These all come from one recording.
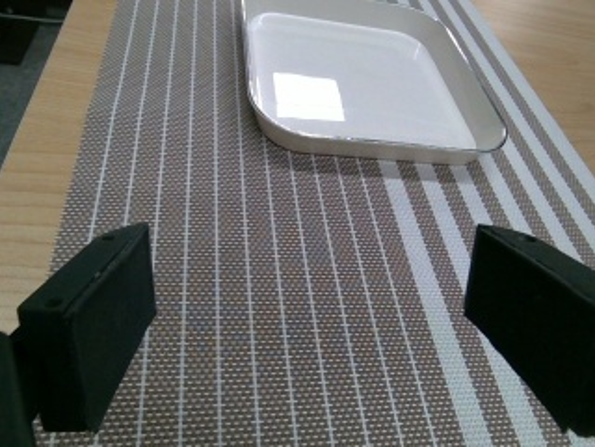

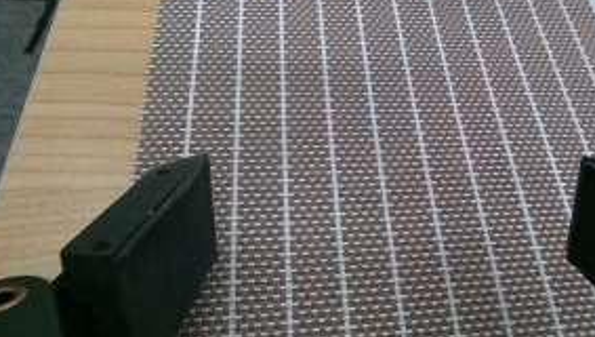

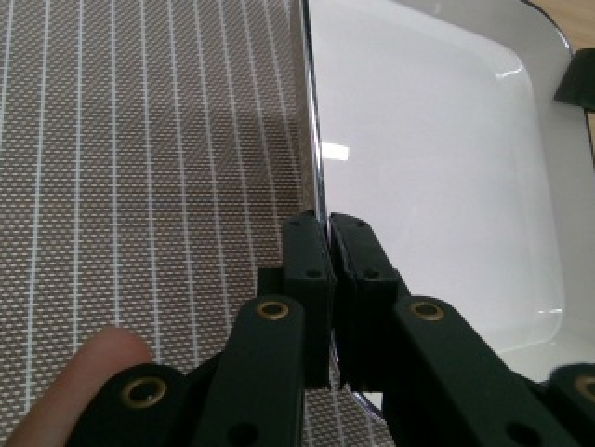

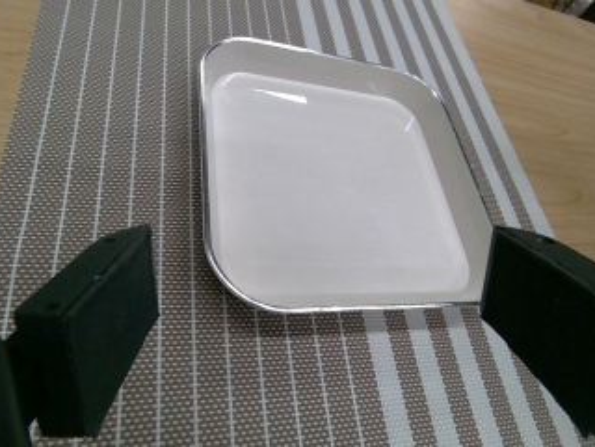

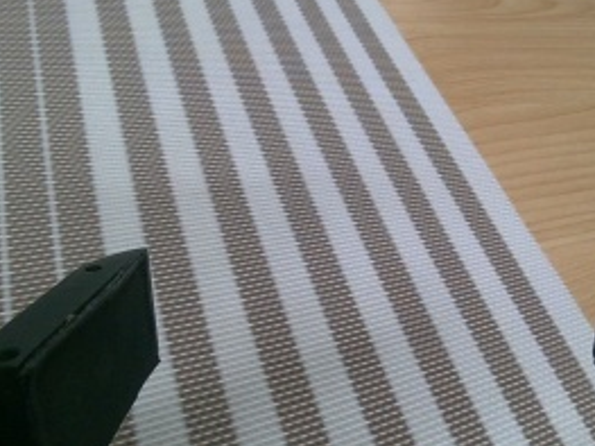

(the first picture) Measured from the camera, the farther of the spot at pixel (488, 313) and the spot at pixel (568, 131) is the spot at pixel (568, 131).
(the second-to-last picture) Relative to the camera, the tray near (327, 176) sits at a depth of 216 millimeters.
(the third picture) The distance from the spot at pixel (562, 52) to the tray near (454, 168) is 77 millimeters.
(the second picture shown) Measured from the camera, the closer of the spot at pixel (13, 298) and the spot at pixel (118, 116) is the spot at pixel (13, 298).
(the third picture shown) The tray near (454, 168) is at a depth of 181 millimeters.
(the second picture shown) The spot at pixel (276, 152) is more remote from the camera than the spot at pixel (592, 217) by 45 millimeters.
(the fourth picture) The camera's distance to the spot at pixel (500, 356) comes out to 201 millimeters.
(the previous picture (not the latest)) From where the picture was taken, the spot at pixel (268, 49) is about 223 millimeters away.
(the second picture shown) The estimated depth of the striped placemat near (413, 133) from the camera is 129 millimeters.
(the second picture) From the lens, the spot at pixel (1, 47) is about 979 millimeters away.
